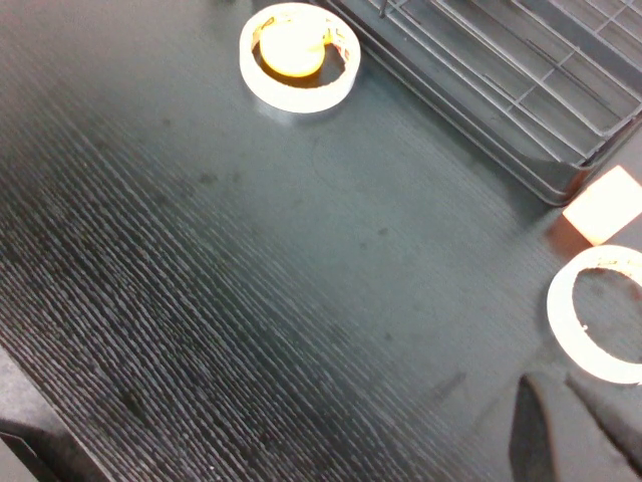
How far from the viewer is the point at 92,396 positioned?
0.356 meters

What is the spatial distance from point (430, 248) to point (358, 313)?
0.244ft

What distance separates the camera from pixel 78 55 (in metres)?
0.450

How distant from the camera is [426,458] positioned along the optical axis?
37.0cm

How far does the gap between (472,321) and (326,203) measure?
13.0 centimetres

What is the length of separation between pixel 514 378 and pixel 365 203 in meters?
0.155

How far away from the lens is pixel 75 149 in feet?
1.377

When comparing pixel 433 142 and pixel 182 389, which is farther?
pixel 433 142

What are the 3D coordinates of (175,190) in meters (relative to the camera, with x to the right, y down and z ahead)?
(-0.099, -0.044, 0.419)

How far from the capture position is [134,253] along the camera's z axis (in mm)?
396

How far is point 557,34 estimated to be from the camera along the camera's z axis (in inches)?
20.27

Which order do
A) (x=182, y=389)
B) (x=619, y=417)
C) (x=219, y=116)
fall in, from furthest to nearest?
1. (x=219, y=116)
2. (x=182, y=389)
3. (x=619, y=417)

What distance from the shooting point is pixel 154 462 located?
1.137 ft

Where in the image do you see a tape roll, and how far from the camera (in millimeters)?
[592, 331], 422 millimeters

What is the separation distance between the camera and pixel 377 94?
478mm

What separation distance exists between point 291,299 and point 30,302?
0.159 m

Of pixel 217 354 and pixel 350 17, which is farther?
pixel 350 17

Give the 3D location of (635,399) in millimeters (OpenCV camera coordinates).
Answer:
(206, 94, 399)
